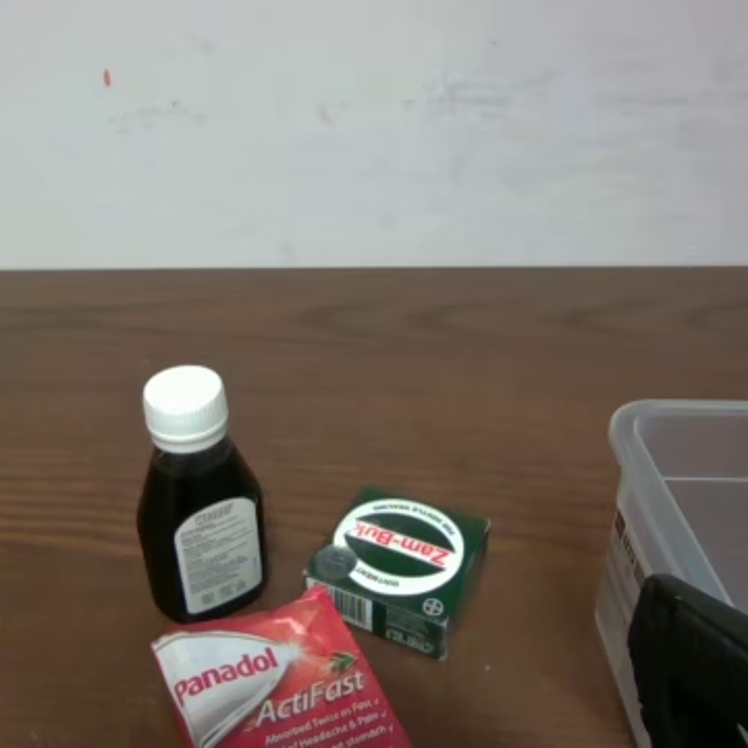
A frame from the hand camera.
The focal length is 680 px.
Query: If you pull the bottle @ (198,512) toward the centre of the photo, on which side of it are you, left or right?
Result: right
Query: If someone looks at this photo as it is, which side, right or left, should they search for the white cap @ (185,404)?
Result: left
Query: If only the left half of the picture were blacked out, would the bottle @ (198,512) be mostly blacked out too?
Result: yes
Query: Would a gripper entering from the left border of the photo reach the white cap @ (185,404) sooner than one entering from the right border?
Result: yes
